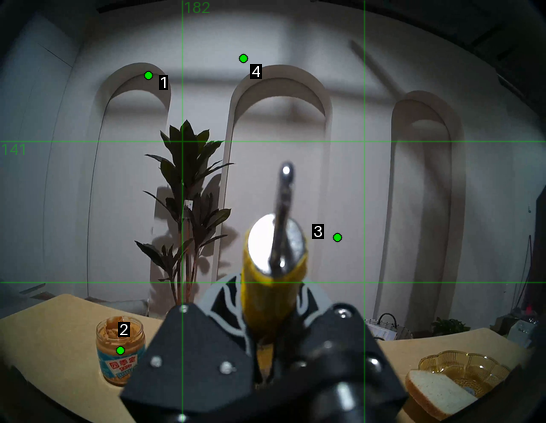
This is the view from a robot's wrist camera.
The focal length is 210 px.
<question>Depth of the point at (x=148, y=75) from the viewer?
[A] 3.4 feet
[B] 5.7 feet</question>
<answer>[B]</answer>
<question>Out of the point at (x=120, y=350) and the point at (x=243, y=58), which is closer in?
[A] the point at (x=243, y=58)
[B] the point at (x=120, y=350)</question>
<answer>[B]</answer>
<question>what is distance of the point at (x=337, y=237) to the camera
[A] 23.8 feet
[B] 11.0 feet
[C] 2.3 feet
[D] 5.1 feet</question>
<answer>[D]</answer>
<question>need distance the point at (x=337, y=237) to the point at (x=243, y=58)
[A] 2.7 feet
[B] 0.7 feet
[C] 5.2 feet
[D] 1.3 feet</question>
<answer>[C]</answer>
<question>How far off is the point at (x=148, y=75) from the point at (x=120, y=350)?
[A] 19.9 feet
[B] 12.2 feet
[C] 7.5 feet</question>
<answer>[C]</answer>
